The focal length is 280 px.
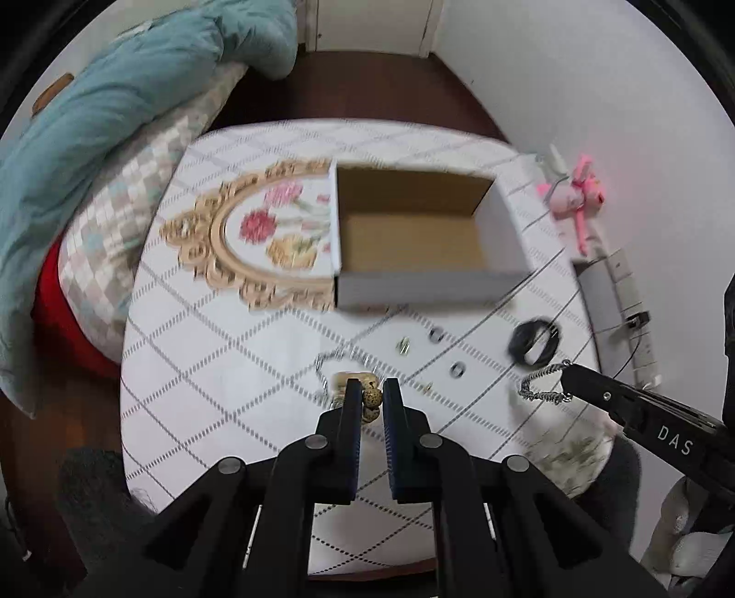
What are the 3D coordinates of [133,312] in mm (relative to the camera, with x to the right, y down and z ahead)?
(-266, 0, 235)

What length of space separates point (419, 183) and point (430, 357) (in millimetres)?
178

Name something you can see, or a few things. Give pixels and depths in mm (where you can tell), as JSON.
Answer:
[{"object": "teal quilt", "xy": [92, 138]}, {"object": "tan bead bracelet", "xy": [372, 398]}, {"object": "open white cardboard box", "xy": [414, 230], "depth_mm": 306}, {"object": "white dotted-check cloth", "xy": [207, 345], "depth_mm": 238}]

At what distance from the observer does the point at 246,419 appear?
0.724ft

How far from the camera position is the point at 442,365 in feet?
0.852

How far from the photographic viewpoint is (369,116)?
1059 millimetres

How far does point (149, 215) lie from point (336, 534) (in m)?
0.455

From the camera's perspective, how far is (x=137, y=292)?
243 millimetres

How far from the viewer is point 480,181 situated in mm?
269

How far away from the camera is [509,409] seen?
0.825ft

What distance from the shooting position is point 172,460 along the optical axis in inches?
7.61

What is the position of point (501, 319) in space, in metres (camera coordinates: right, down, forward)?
(0.143, 0.007, 0.284)

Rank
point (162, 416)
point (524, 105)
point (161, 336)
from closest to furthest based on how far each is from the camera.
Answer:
1. point (162, 416)
2. point (161, 336)
3. point (524, 105)

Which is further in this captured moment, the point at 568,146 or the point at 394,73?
the point at 394,73

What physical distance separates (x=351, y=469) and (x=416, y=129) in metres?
0.470

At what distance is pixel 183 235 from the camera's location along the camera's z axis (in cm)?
27.4

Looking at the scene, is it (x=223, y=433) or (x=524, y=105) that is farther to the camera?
(x=524, y=105)

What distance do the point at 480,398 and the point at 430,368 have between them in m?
0.060
